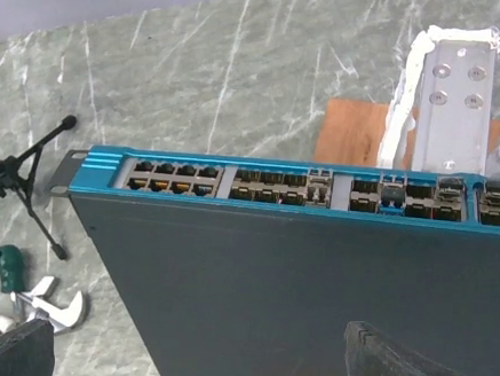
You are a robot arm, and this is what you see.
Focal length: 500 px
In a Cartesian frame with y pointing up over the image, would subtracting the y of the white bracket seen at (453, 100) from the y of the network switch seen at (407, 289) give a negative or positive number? negative
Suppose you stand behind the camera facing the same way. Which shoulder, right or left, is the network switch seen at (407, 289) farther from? left
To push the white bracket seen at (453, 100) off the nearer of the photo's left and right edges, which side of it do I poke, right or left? left
